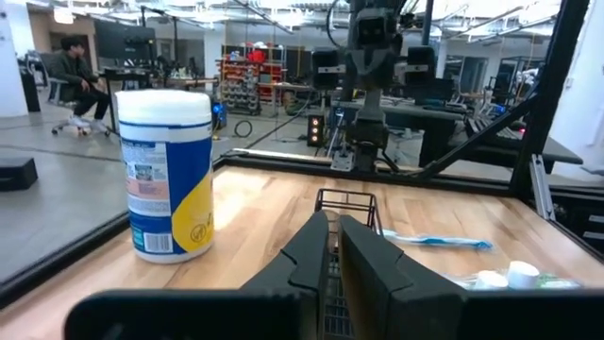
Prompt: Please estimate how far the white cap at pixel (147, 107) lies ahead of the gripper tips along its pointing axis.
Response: 24.7 centimeters

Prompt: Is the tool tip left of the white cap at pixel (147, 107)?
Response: No

